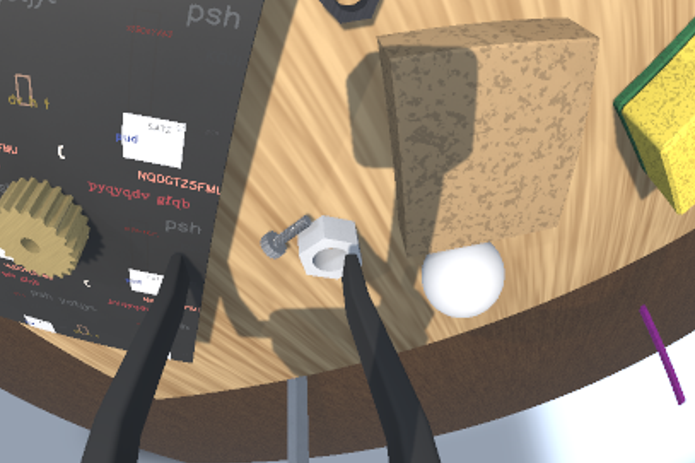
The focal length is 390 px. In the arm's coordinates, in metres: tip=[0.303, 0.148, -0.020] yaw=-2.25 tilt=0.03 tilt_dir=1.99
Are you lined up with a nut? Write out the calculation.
Nut: pixel (323, 238)
Going straight down, the gripper lands at: (266, 222)
Error right in the picture ≈ 0.024 m
Error up in the picture ≈ 0.004 m
Picture right, in the arm's axes = (cos(yaw), sin(yaw)) = (cos(-2.25), sin(-2.25)) = (-0.628, -0.778)
Picture up, in the arm's axes = (-sin(yaw), cos(yaw)) = (0.778, -0.628)
Move = error right × picture right + error up × picture up = 0.024 × (-0.628, -0.778) + 0.004 × (0.778, -0.628) = (-0.012, -0.021) m
New position = tip + move = (0.303, 0.148) + (-0.012, -0.021) = (0.291, 0.127) m
Length of the move = √((-0.012)² + (-0.021)²) = 0.024 m
Lined up (within 0.02 m)? 0.024 ≥ 0.02, so no
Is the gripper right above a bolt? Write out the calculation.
Bolt: pixel (277, 241)
Going straight down, the gripper lands at: (266, 222)
Error right in the picture ≈ 0.005 m
Error up in the picture ≈ -0.005 m
Picture right, in the arm's axes = (cos(yaw), sin(yaw)) = (cos(-2.25), sin(-2.25)) = (-0.628, -0.778)
Picture up, in the arm's axes = (-sin(yaw), cos(yaw)) = (0.778, -0.628)
Move = error right × picture right + error up × picture up = 0.005 × (-0.628, -0.778) + (-0.005) × (0.778, -0.628) = (-0.007, -0.001) m
New position = tip + move = (0.303, 0.148) + (-0.007, -0.001) = (0.296, 0.147) m
Length of the move = √((-0.007)² + (-0.001)²) = 0.007 m
Lined up (within 0.02 m)? 0.007 < 0.02, so yes
